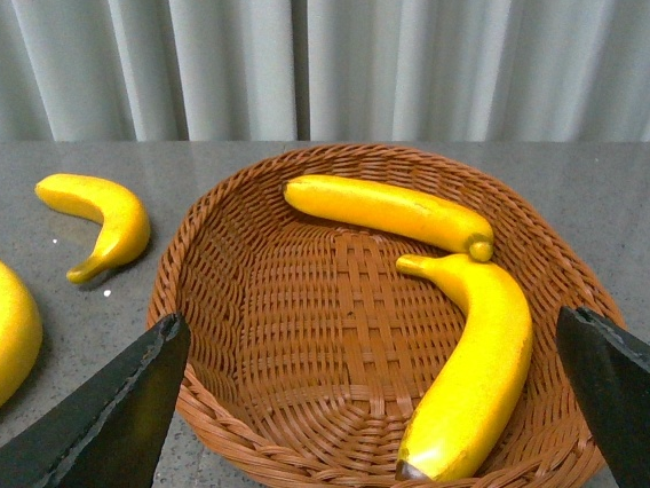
Operator: Which way is the basket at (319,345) from the hand, and how far along each of the hand's axes in centimetres? No need to be exact. Don't use digits.
Robot: one centimetre left; fifteen centimetres down; fourteen centimetres forward
Operator: Would the gripper still be short of the banana at (94,198) after advancing 40 centimetres in the direction it points?
Robot: nope
Operator: Need the left-right offset of the banana at (94,198) wrt the fingertips. [centimetres] No need to be exact. Don't use digits.
Robot: twenty-two centimetres left
